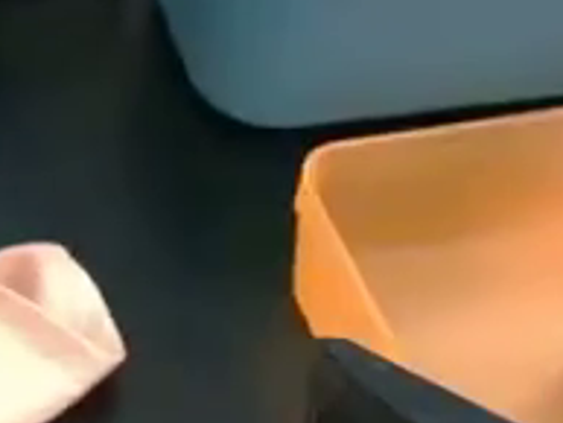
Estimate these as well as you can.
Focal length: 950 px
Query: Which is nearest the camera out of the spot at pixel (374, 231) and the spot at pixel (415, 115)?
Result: The spot at pixel (374, 231)
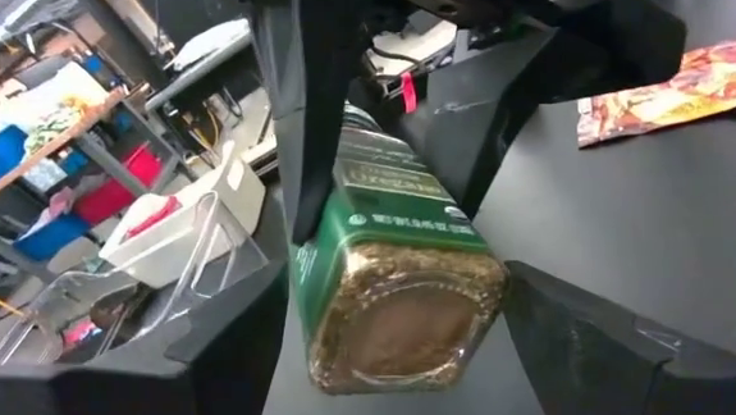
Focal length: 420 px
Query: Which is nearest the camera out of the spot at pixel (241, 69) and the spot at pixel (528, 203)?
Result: The spot at pixel (528, 203)
